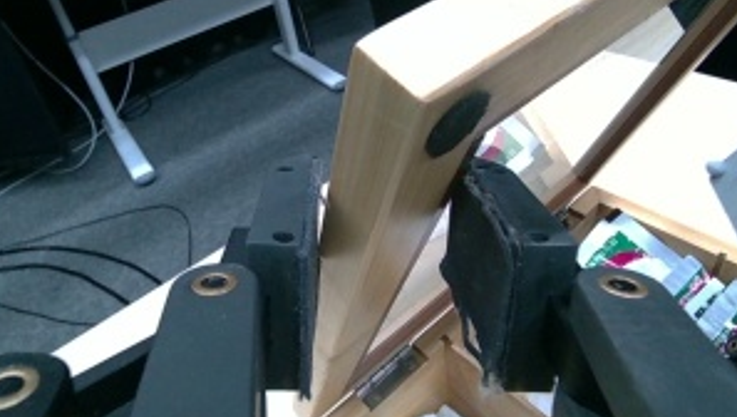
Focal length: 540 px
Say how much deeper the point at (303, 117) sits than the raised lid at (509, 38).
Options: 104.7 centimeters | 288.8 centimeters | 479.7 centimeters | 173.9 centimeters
173.9 centimeters
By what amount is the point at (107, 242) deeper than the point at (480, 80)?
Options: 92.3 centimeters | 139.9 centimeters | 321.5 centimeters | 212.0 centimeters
139.9 centimeters
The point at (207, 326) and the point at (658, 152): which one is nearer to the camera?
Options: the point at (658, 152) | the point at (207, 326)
the point at (207, 326)
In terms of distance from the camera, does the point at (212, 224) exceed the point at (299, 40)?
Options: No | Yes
No
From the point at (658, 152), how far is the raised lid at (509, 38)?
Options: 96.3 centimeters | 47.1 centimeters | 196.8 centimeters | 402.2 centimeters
47.1 centimeters
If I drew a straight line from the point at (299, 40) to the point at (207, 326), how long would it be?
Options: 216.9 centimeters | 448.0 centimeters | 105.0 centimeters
216.9 centimeters
